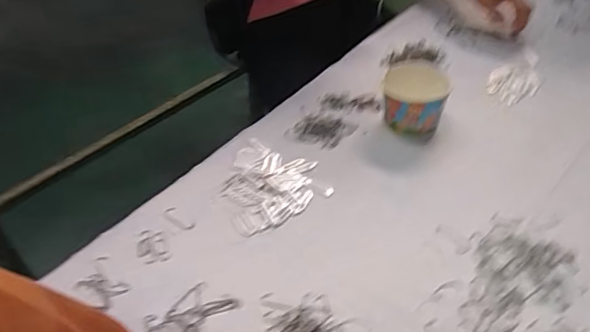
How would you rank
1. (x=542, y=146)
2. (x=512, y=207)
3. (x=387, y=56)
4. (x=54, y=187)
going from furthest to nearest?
(x=54, y=187) → (x=387, y=56) → (x=542, y=146) → (x=512, y=207)

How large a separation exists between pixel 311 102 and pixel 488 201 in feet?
0.978

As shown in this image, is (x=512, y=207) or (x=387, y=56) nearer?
(x=512, y=207)

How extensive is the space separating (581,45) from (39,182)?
127.6 cm

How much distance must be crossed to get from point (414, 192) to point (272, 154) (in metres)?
0.198

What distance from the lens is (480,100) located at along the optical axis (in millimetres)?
790

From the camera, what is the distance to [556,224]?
600mm

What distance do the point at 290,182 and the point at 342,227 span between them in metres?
0.097

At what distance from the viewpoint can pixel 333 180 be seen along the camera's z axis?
66.8 centimetres

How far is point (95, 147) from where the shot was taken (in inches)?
55.66

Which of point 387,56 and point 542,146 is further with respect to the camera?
point 387,56

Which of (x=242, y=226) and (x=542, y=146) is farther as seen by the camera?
(x=542, y=146)

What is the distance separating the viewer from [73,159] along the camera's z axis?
1381 mm

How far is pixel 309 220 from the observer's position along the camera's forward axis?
0.623 metres

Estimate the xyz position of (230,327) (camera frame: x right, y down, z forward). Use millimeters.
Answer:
(-66, 166, 520)

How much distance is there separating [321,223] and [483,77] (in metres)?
0.404

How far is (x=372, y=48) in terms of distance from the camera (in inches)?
35.16

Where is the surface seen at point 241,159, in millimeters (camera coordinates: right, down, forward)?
(-74, -9, 696)

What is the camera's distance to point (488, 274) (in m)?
0.557

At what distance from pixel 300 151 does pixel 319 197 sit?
0.090m

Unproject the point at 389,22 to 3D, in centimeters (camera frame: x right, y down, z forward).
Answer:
(17.5, -26.5, 93.3)

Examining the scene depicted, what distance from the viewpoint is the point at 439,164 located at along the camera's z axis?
69.7 centimetres

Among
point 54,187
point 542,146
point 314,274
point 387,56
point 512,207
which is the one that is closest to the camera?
point 314,274
